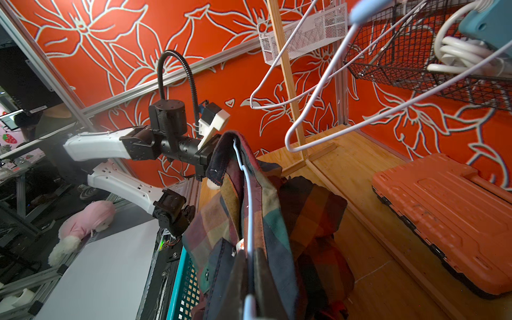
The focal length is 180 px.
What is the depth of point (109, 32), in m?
0.602
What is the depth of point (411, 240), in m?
0.389
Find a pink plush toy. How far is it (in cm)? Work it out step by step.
Pixel: (95, 218)
Edge pixels: (69, 217), (83, 237)
Size in the image = sqrt((83 - 69)**2 + (237 - 217)**2) = 24 px
Real size ~ 9.7 cm
Depth = focal length * real size / size in the image = 180 * 9.7 / 24 = 72.7 cm
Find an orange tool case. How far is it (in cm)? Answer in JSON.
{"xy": [450, 206], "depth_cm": 36.4}
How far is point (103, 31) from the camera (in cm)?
59.8
